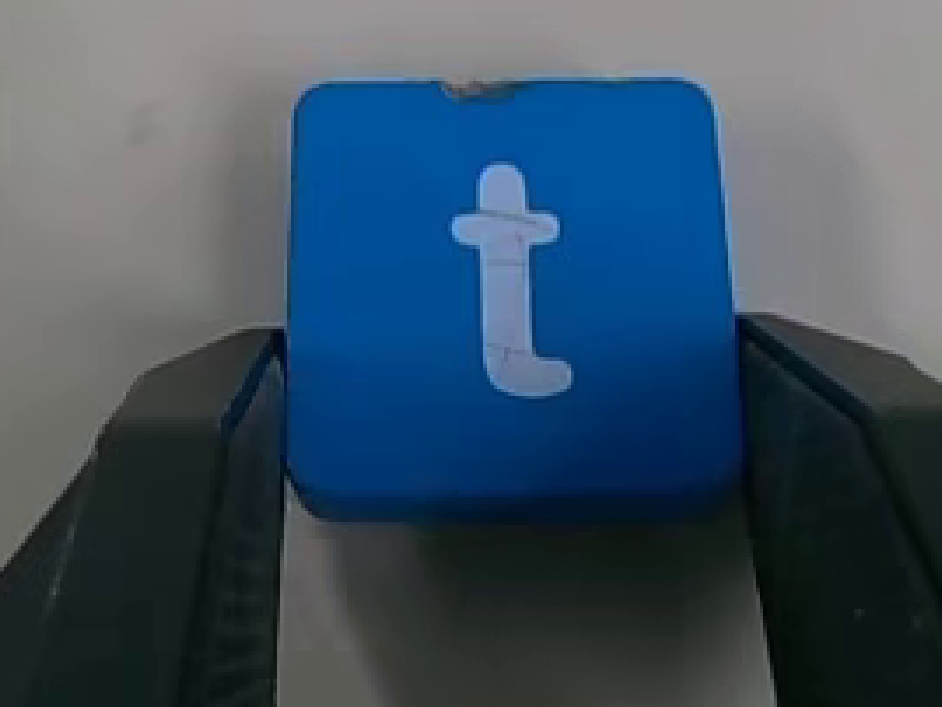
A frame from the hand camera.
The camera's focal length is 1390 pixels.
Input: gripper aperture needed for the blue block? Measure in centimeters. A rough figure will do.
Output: 3
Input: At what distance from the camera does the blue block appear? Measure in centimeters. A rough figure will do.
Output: 10
